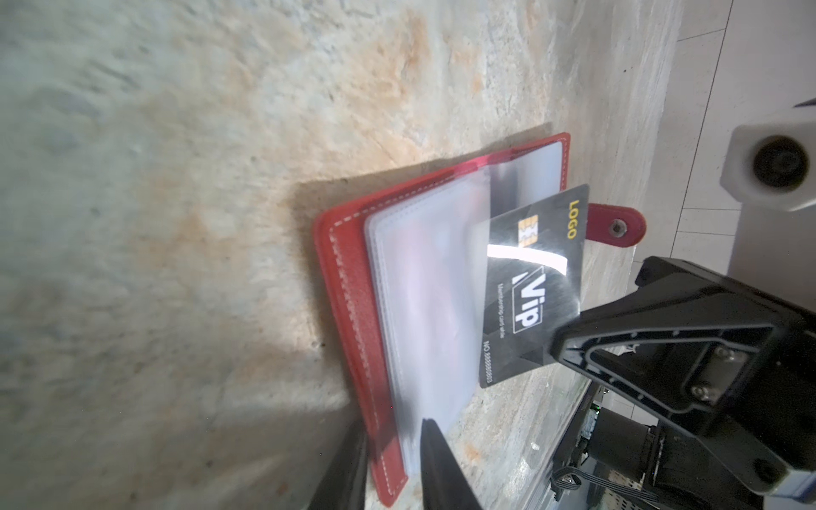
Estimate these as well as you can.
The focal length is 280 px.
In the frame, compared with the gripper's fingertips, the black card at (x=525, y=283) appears higher.
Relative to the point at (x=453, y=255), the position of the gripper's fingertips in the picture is lower.
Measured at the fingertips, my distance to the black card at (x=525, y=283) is 0.084 m.
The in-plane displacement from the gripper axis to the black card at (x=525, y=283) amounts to 0.061 m right and 0.024 m up.
